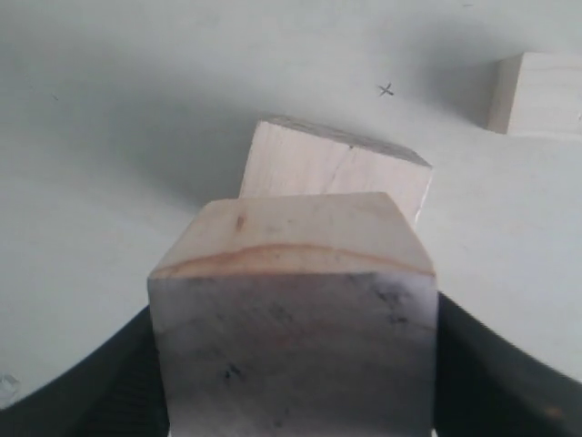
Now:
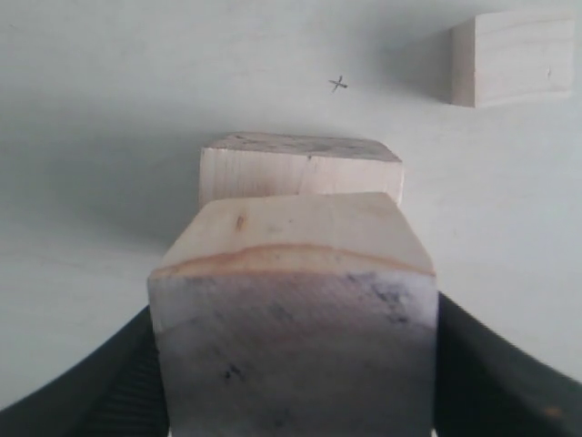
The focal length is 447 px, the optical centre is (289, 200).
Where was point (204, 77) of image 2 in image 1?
[265, 61]
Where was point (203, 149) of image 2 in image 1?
[259, 122]
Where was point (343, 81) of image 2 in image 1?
[390, 89]
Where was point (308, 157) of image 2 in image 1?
[350, 147]
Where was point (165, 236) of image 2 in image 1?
[201, 197]
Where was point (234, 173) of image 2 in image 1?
[281, 148]
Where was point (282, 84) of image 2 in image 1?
[334, 80]
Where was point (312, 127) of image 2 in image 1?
[353, 125]
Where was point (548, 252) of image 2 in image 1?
[547, 283]
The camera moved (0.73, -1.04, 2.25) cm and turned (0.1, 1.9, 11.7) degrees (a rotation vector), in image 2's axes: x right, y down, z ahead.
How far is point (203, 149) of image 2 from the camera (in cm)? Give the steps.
Match in image 1: (259, 122)
Lens distortion: small
Corrected for the turn = (259, 122) rotated by (-0.1, -1.9, -11.7) degrees = (229, 132)
Shift in x = 229 - 203 = 26 px
Pixels from centre = 229 - 289 = -60 px
Depth = (focal length * move right - pixels from centre * move ahead) / shift = (447 * 0.73 - (-60) * 2.25) / 26 = (326.31 - (-135)) / 26 = 461.31 / 26 = 17.7 cm
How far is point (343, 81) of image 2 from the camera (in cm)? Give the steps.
Match in image 1: (390, 89)
Lens distortion: small
Corrected for the turn = (390, 89) rotated by (-0.1, -1.9, -11.7) degrees = (350, 74)
Shift in x = 350 - 343 = 7 px, too small to triangulate
Depth by eye ≈ 24.0 cm
